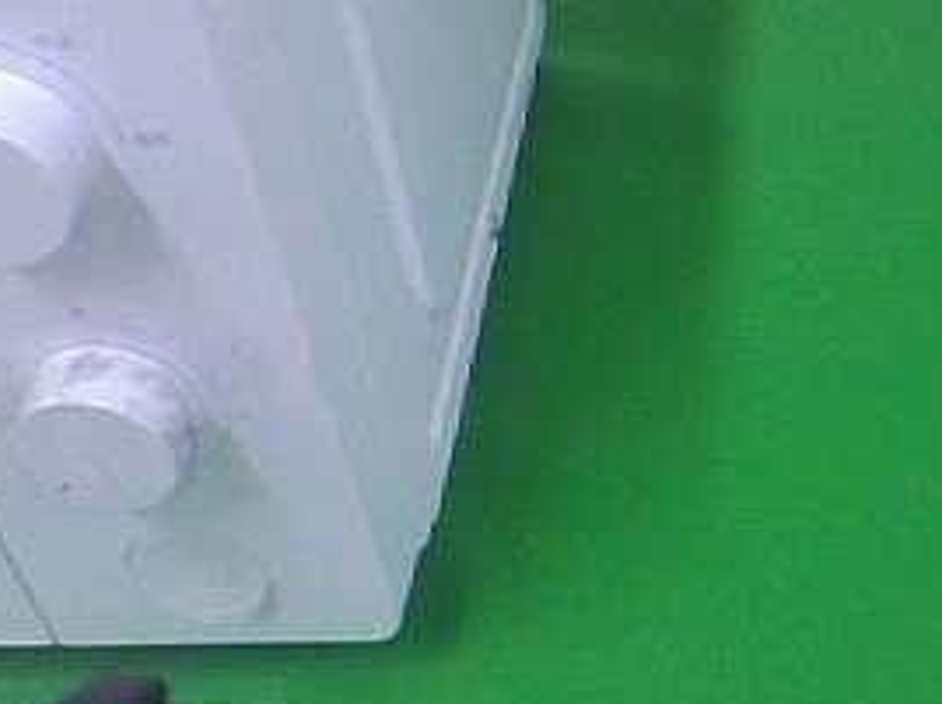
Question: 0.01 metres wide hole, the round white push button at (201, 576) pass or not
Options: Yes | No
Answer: No

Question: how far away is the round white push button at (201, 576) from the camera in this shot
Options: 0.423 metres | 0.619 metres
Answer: 0.423 metres

